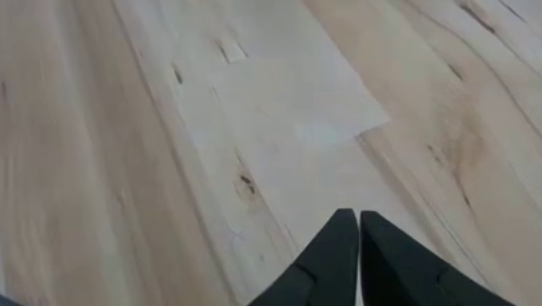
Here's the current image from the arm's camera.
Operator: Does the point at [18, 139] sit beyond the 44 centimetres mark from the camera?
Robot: no
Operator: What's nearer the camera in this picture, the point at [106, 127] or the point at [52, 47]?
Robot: the point at [106, 127]
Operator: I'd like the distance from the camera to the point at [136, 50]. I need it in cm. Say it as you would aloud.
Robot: twenty-five centimetres
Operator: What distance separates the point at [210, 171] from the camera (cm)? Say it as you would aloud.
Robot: twenty centimetres
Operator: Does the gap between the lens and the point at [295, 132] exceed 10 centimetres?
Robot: yes
